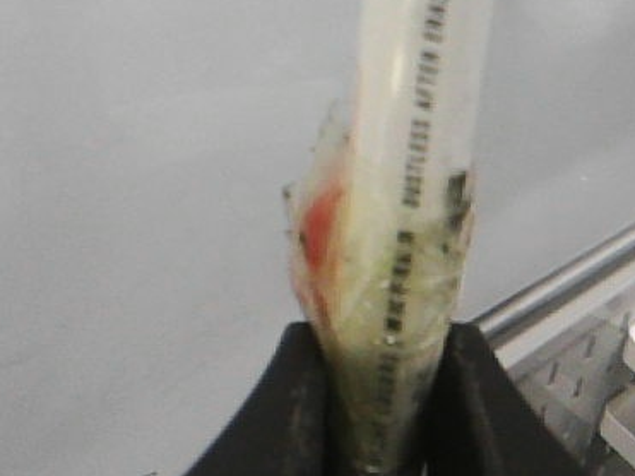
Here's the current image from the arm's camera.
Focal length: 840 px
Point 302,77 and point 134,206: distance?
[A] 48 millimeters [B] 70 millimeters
B
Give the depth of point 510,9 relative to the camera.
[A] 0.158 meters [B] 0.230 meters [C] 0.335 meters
C
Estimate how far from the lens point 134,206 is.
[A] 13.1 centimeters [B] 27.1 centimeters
B
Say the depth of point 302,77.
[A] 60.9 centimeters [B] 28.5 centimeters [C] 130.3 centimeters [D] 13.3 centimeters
B
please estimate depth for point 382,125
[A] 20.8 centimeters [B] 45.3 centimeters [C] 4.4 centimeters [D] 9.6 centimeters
D
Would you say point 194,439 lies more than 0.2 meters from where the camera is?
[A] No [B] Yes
B
